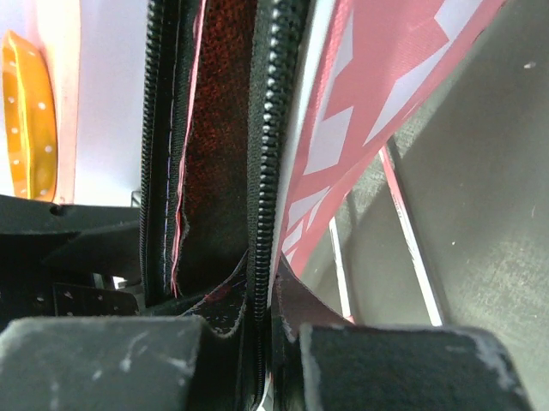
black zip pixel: x=262, y=154
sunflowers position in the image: no sunflowers in view
